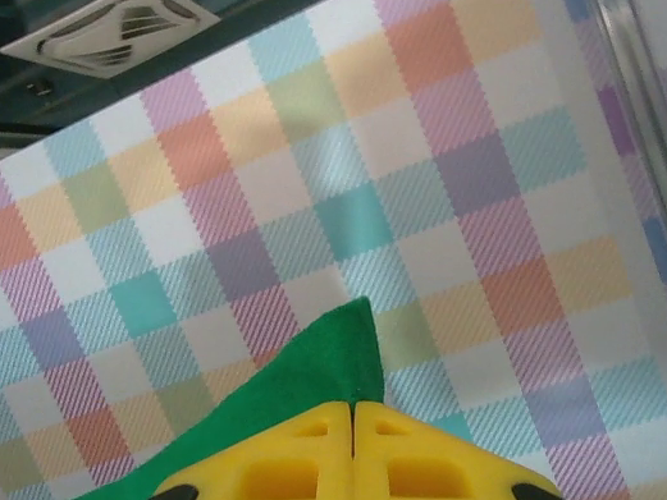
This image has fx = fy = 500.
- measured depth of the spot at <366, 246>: 0.69 m
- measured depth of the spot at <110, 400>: 0.81 m
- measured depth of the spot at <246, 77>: 0.68 m
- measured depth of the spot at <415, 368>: 0.71 m
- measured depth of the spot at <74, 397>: 0.82 m
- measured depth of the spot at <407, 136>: 0.66 m
